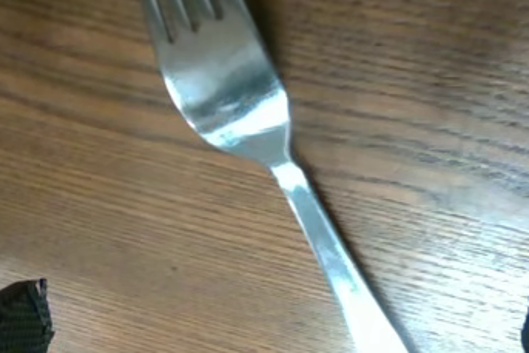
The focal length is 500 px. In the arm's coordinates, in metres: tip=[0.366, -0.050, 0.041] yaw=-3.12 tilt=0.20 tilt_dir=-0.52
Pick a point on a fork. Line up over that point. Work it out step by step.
Fork: at (233, 97)
Spot straight below the gripper: (313, 194)
Error right in the image ≈ -0.019 m
Error up in the image ≈ 0.029 m
Image right, in the arm's axes = (cos(yaw), sin(yaw)) = (cos(-3.12), sin(-3.12)) = (-1.000, -0.022)
Image up, in the arm's axes = (-sin(yaw), cos(yaw)) = (0.022, -1.000)
Move = error right · image right + error up · image up = -0.019 · (-1.000, -0.022) + 0.029 · (0.022, -1.000) = (0.020, -0.029) m
Target = tip + move = (0.366, -0.050) + (0.020, -0.029) = (0.386, -0.079) m
Length of the move = √(0.020² + (-0.029)²) = 0.035 m
Lined up already (within 0.02 m)? 0.035 ≥ 0.02, so no
